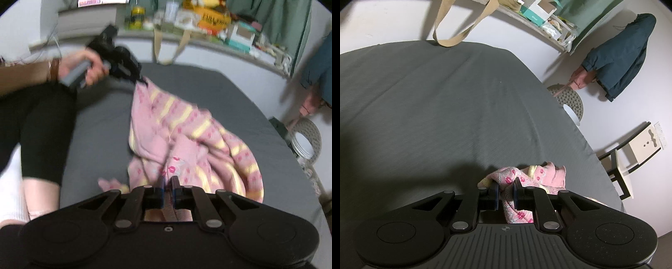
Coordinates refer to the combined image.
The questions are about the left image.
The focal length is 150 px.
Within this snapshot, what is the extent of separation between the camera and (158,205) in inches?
3.71

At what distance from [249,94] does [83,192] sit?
3.854 feet

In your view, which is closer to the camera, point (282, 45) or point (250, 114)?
point (250, 114)

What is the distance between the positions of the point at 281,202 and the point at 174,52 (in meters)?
0.763

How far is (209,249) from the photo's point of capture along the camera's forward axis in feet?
0.136

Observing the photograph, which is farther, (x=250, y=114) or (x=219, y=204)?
(x=250, y=114)

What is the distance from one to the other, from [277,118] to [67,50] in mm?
1843

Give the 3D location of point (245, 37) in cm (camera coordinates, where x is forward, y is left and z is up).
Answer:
(72.3, -48.8, 67.1)

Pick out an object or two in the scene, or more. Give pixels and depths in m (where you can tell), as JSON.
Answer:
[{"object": "pink knitted garment", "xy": [186, 132]}, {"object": "woven stool", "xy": [307, 136]}, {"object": "grey bed sheet", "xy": [228, 91], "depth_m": 0.595}, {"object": "cluttered shelf", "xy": [207, 25], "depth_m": 0.831}]

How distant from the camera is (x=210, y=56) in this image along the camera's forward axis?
728 mm

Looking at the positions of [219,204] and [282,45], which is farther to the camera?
[282,45]

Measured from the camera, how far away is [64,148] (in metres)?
0.242

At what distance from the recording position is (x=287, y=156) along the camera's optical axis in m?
0.407

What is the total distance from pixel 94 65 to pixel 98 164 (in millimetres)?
187

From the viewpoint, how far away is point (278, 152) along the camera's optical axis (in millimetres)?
409

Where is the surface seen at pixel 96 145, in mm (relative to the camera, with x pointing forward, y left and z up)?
(287, 144, -4)

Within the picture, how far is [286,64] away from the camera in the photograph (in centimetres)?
81.4

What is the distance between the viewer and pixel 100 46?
0.237 metres
